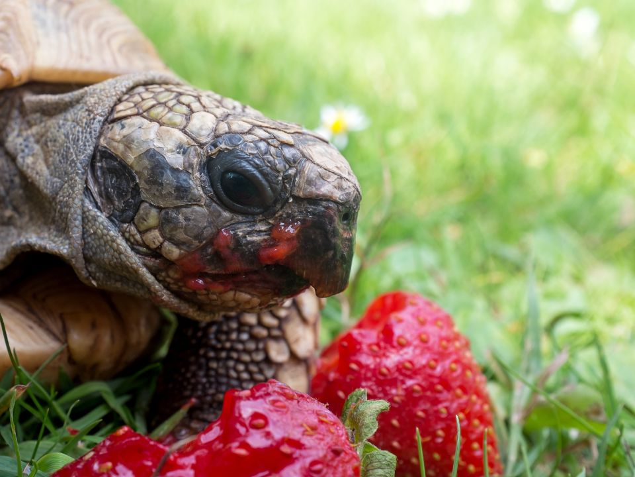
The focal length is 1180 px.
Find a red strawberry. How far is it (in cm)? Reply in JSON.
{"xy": [413, 383], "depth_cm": 16.2}
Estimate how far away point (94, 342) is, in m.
0.17
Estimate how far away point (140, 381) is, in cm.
18.6
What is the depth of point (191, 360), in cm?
17.7
